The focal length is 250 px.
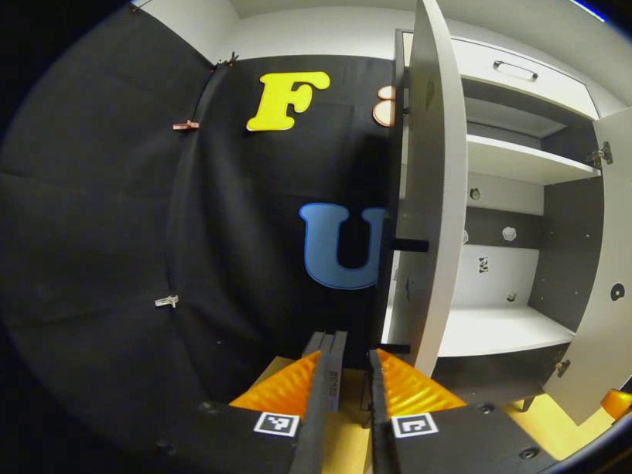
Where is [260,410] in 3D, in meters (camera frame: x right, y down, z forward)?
(-0.026, 0.075, 0.073)

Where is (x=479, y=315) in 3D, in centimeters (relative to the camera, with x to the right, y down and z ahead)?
(20.4, 11.5, 25.4)

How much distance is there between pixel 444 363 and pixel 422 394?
0.629 feet

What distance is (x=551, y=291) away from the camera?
0.673ft

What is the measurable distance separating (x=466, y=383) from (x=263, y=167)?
443 millimetres

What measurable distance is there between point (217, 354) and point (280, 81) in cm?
57.0

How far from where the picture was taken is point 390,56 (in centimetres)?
32.1

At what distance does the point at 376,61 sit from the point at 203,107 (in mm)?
316

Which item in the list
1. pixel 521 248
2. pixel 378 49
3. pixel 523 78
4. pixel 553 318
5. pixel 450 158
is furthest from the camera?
pixel 378 49

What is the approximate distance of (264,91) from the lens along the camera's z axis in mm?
354

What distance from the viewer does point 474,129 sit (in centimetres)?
24.0

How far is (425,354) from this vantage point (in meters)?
0.114

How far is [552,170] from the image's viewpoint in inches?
6.51

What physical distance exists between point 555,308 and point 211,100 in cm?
63.8

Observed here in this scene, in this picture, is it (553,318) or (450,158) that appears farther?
(553,318)

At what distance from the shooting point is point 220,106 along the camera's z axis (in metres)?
0.362

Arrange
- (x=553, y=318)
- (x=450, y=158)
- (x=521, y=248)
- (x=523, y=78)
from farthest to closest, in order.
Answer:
(x=521, y=248)
(x=553, y=318)
(x=523, y=78)
(x=450, y=158)

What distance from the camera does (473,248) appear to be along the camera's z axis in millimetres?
275

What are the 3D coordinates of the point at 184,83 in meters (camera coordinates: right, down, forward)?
(-0.251, -0.303, 0.315)

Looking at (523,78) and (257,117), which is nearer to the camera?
(523,78)

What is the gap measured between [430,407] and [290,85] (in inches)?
18.40

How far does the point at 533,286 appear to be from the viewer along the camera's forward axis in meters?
0.251
